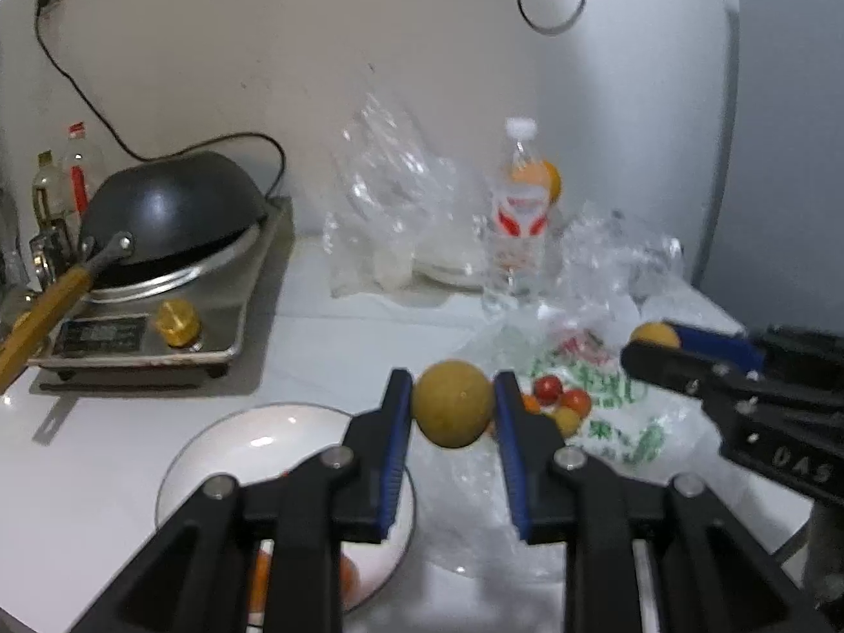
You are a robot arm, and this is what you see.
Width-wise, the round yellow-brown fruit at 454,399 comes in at 2.4 centimeters.
